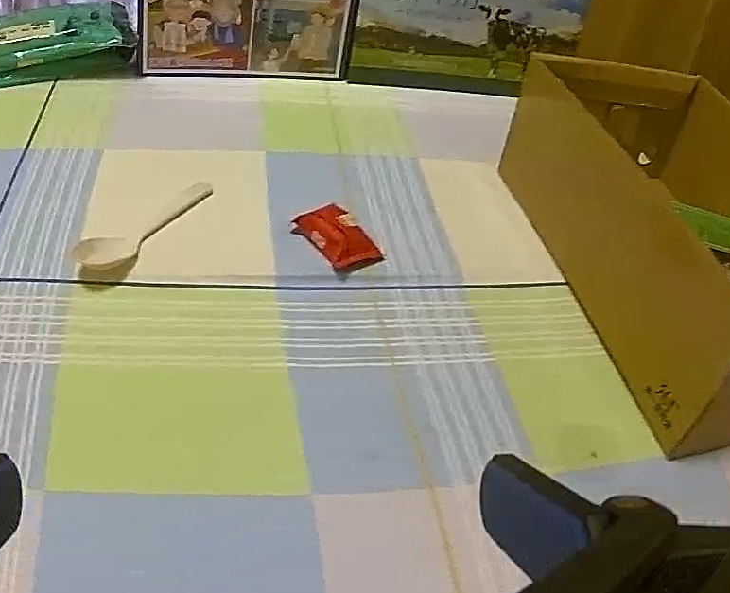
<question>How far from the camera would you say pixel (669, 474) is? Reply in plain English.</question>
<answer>From where the picture was taken, pixel (669, 474) is about 43.9 cm away.</answer>
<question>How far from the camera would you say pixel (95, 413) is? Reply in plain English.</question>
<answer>From where the picture was taken, pixel (95, 413) is about 39.2 cm away.</answer>
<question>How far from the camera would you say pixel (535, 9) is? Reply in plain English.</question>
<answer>From where the picture was taken, pixel (535, 9) is about 73.4 cm away.</answer>
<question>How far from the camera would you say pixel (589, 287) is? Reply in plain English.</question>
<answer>From where the picture was taken, pixel (589, 287) is about 53.8 cm away.</answer>
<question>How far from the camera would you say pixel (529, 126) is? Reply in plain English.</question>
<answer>From where the picture was taken, pixel (529, 126) is about 61.0 cm away.</answer>
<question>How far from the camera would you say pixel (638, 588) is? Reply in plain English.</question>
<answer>From where the picture was taken, pixel (638, 588) is about 8.1 cm away.</answer>
